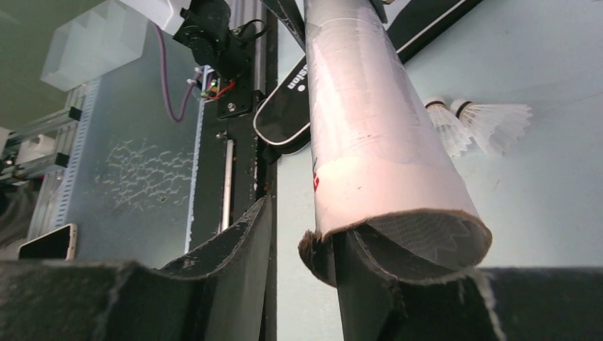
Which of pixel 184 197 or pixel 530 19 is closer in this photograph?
pixel 530 19

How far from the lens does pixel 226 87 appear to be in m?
0.546

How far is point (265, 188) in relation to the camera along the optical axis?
1.549 feet

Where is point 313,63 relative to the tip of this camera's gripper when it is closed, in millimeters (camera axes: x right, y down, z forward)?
(8, -82, 38)

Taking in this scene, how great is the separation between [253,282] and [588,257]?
35.1 cm

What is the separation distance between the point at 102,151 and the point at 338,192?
2.320 feet

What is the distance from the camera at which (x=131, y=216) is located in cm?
55.3

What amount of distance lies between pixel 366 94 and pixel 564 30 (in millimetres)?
386

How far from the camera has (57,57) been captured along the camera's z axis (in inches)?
30.91

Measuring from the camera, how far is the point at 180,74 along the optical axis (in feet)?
2.091

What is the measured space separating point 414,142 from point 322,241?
5.2cm

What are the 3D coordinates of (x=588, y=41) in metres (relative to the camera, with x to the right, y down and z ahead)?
(0.329, -0.149, 0.352)

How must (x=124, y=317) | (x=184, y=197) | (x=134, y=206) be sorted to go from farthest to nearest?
(x=134, y=206), (x=184, y=197), (x=124, y=317)

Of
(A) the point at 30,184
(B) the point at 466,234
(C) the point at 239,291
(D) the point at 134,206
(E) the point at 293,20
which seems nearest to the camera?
(C) the point at 239,291

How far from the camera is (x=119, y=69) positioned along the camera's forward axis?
0.739 metres

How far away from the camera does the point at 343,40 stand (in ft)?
0.597

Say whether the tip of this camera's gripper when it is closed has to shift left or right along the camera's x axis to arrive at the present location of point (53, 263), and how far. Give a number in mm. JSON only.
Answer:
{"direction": "left", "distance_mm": 26}

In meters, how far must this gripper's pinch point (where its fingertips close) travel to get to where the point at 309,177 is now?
0.289

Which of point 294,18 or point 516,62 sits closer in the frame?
point 294,18

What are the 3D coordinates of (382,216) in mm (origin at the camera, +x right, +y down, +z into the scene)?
(25, 15, 98)

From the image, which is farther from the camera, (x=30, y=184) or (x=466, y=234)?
(x=30, y=184)

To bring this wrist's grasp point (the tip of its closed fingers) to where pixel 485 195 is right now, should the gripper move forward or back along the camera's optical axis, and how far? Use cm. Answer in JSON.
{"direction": "forward", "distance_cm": 19.3}

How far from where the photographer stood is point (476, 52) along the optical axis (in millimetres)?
400

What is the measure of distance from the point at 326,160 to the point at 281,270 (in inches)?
12.36

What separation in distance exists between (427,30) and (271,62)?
26.4 cm

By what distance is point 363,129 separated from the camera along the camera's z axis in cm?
12.8

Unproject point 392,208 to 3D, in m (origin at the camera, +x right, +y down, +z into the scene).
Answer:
(0.028, 0.012, 0.098)
